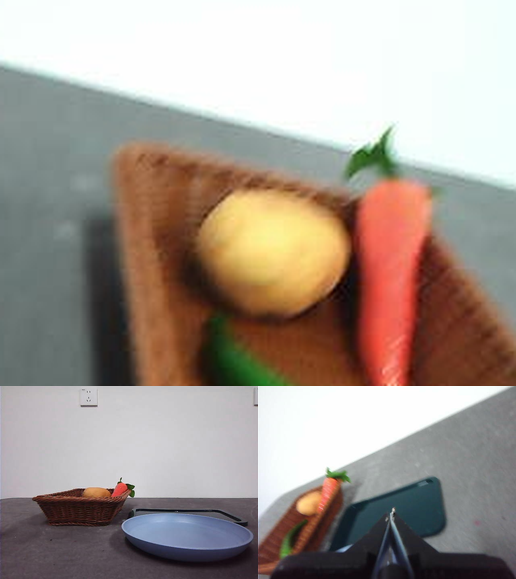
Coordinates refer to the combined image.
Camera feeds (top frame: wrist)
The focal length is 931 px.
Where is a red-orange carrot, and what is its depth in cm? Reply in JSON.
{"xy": [391, 282], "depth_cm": 48.5}
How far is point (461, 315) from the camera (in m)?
0.47
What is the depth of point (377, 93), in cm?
81.6
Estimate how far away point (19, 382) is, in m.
0.40
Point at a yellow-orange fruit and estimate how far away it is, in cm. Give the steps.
Location: (276, 249)
Edge pixels: (211, 212), (329, 290)
Apparent size = √((329 - 211)² + (290 - 212)²) = 141 px
Real size ≈ 7.3 cm
Distance from the camera = focal length × real size / apparent size = 931 × 7.3 / 141 = 48.2 cm
